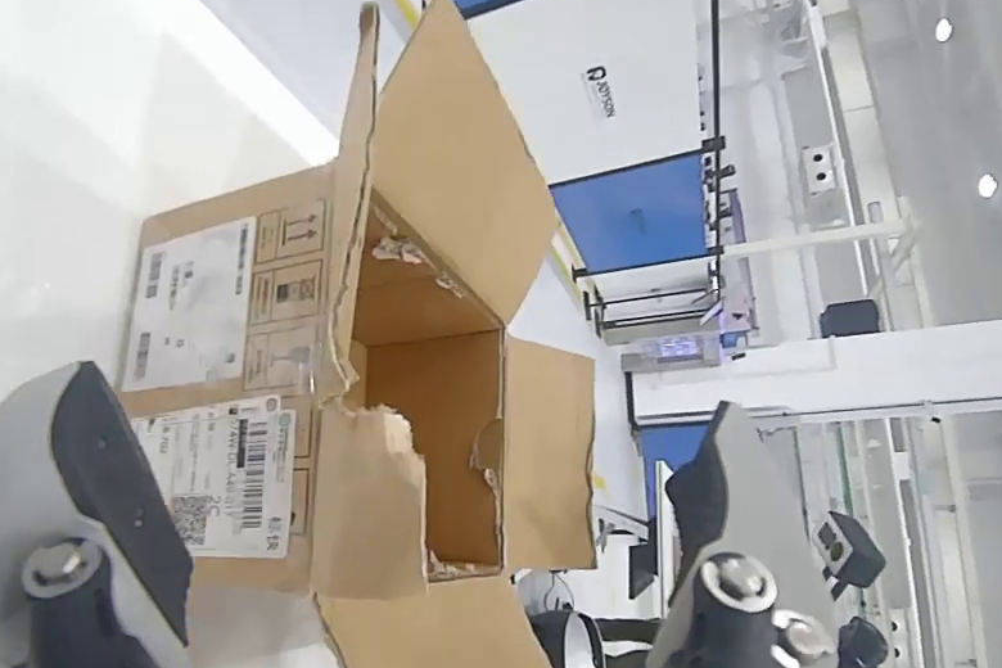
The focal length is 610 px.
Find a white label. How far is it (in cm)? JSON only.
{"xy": [221, 464], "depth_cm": 33.2}
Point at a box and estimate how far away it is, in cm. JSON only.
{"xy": [283, 369], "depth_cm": 32.3}
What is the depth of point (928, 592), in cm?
664.3
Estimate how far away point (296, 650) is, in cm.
53.1
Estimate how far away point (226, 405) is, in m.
0.34
